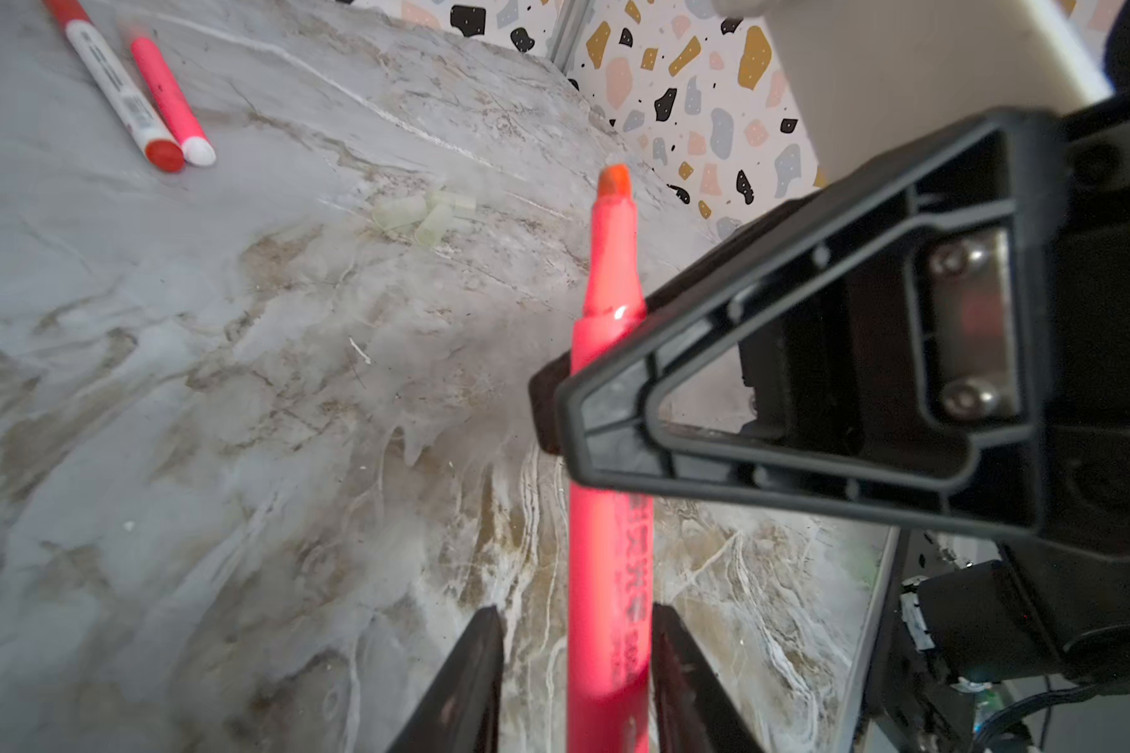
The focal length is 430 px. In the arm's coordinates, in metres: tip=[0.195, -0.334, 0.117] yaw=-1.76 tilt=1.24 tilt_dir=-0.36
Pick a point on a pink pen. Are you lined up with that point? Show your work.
Pink pen: pixel (157, 75)
Where the gripper would land if lowered straight down: (577, 639)
Gap right in the picture ≈ -0.234 m
Gap up in the picture ≈ 0.278 m
Picture right, in the arm's axes = (cos(yaw), sin(yaw)) = (cos(-1.76), sin(-1.76)) = (-0.188, -0.982)
Picture up, in the arm's axes = (-sin(yaw), cos(yaw)) = (0.982, -0.188)
Move = gap right * picture right + gap up * picture up = -0.234 * (-0.188, -0.982) + 0.278 * (0.982, -0.188) = (0.317, 0.178) m
Goal = tip + move = (0.195, -0.334) + (0.317, 0.178) = (0.512, -0.156) m
Length of the move = sqrt(0.317^2 + 0.178^2) = 0.364 m
Lined up (within 0.02 m)? 0.364 >= 0.02, so no
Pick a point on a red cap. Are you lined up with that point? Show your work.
Red cap: pixel (165, 155)
Where the gripper would land if lowered straight down: (577, 639)
Gap right in the picture ≈ -0.201 m
Gap up in the picture ≈ 0.219 m
Picture right, in the arm's axes = (cos(yaw), sin(yaw)) = (cos(-1.76), sin(-1.76)) = (-0.188, -0.982)
Picture up, in the arm's axes = (-sin(yaw), cos(yaw)) = (0.982, -0.188)
Move = gap right * picture right + gap up * picture up = -0.201 * (-0.188, -0.982) + 0.219 * (0.982, -0.188) = (0.253, 0.156) m
Goal = tip + move = (0.195, -0.334) + (0.253, 0.156) = (0.448, -0.178) m
Length of the move = sqrt(0.253^2 + 0.156^2) = 0.297 m
Lined up (within 0.02 m)? 0.297 >= 0.02, so no
